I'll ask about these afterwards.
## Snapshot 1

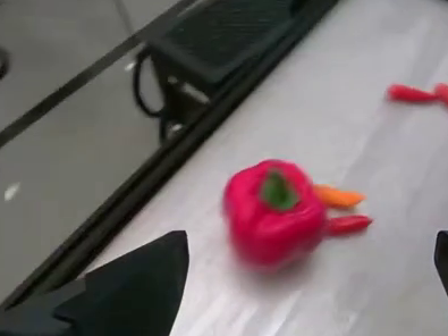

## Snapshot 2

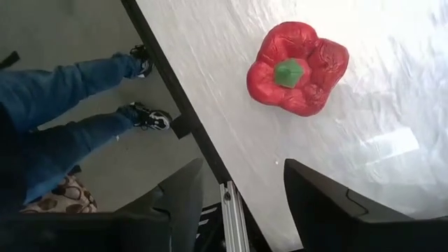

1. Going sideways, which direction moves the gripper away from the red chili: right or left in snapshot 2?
left
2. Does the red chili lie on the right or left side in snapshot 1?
right
